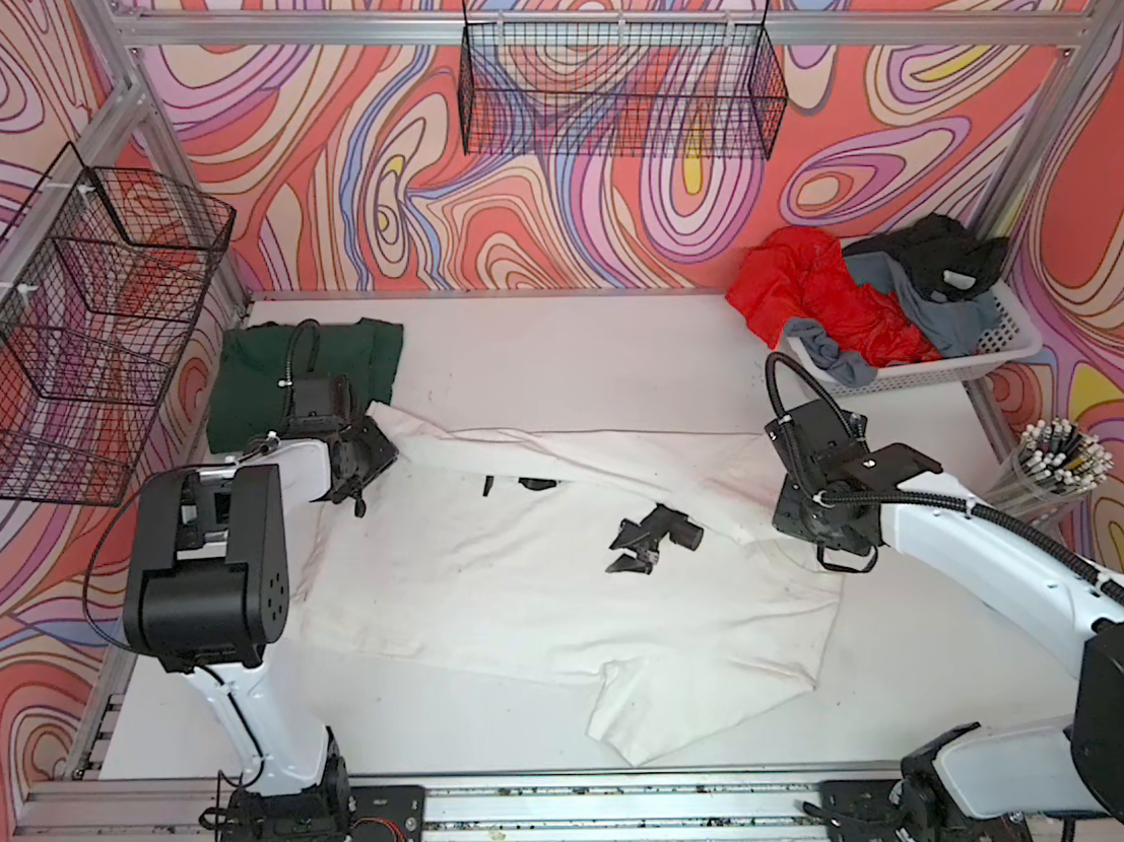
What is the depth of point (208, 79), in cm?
99.5
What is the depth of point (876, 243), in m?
1.167
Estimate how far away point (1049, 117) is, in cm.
102.6
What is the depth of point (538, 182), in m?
1.140
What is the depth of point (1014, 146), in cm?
107.5
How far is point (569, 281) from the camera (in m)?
1.279
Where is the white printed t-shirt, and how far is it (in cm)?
(631, 568), 92.7 cm
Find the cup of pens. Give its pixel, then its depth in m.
(1056, 464), 0.819 m
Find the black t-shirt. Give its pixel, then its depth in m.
(939, 250), 1.141 m
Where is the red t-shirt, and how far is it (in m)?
(779, 278), 1.094 m
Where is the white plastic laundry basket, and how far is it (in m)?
(1011, 331), 1.092 m
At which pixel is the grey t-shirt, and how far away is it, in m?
(944, 323), 1.089 m
